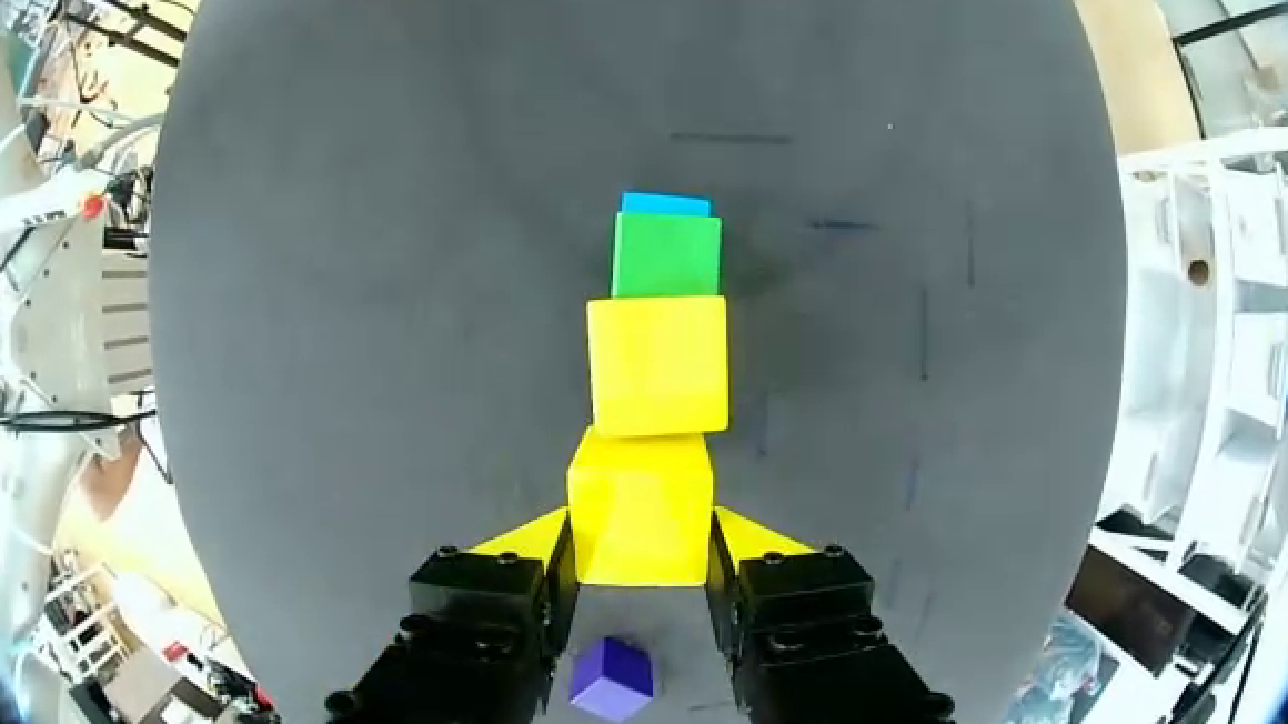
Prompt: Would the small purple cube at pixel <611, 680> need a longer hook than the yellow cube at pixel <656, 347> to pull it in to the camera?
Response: yes

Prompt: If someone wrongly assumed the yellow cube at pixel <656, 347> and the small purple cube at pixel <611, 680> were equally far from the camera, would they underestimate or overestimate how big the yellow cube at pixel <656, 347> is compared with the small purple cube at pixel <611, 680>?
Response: overestimate

